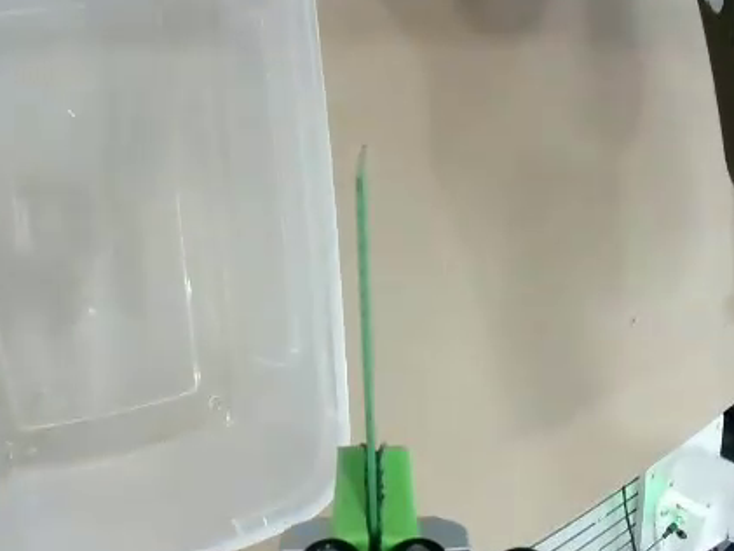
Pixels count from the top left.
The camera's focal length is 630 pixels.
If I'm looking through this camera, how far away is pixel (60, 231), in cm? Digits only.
31.6
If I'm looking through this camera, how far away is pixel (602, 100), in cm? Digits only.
53.0
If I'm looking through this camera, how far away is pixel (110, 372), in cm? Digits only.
33.8
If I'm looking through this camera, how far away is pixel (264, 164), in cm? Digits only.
35.3
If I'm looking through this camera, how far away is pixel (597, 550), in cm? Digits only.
84.6
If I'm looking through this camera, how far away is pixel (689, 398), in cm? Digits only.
67.4
